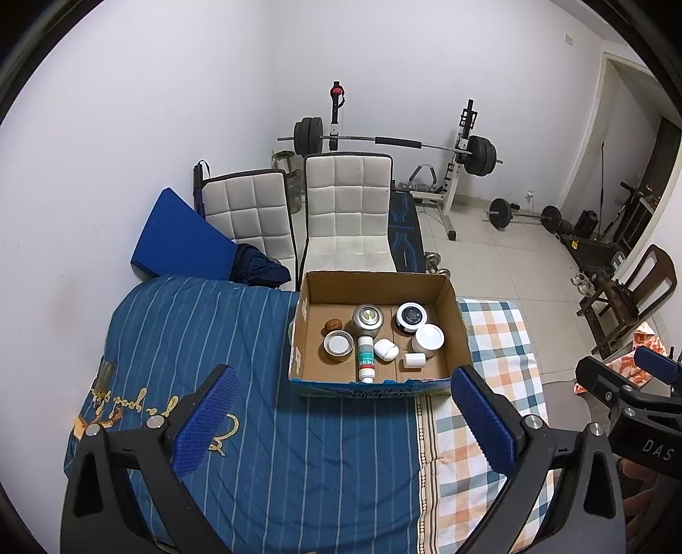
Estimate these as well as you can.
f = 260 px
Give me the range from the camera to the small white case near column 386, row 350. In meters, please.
About 0.541m.
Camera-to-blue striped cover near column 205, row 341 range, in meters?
About 0.541m.
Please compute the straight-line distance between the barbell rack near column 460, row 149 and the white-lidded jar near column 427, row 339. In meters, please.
About 1.675m.
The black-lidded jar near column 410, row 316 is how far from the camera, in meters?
About 0.582m.
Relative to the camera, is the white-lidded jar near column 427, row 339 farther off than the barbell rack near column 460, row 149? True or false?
False.
